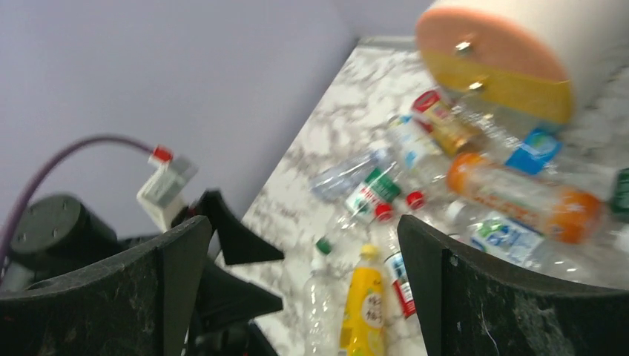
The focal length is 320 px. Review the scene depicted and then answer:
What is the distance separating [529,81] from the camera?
370 mm

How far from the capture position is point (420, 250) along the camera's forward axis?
0.386ft

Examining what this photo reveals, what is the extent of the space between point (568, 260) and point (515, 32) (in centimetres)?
29.6

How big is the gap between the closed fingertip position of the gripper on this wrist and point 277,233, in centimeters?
62.7

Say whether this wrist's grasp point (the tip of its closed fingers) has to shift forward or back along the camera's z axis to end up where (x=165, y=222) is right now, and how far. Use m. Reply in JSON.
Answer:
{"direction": "forward", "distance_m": 0.153}

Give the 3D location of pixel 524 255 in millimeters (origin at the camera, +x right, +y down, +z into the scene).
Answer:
(254, 92, 389)

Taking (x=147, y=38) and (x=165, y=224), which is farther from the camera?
(x=147, y=38)

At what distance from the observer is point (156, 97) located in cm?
68.5

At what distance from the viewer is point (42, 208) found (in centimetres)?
27.6

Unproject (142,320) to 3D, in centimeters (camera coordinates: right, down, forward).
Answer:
(-5.0, 4.0, 9.1)

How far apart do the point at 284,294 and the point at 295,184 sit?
0.859 feet

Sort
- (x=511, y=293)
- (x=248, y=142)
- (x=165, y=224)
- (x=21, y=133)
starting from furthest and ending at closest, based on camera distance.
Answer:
(x=248, y=142)
(x=21, y=133)
(x=165, y=224)
(x=511, y=293)

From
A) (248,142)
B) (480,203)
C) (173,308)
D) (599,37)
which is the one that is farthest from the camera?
(248,142)

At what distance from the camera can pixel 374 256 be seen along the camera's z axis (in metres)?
0.561

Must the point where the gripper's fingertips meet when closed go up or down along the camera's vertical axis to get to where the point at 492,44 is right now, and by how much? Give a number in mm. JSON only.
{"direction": "up", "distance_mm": 174}

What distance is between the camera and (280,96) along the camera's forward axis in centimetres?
85.8

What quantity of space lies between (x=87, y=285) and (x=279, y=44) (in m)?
0.821

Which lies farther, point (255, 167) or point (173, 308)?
point (255, 167)

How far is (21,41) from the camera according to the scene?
53.6 cm

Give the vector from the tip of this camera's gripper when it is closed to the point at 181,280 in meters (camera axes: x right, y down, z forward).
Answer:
(-0.042, 0.018, -0.033)

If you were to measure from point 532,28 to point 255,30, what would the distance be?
603mm

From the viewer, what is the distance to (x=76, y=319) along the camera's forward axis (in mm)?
66

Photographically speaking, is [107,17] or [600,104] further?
[107,17]

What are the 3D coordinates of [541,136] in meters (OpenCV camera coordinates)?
(0.298, -0.058, 0.422)

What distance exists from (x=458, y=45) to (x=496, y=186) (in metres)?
0.184

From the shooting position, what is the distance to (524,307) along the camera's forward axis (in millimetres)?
60

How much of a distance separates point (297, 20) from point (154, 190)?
67.7 centimetres
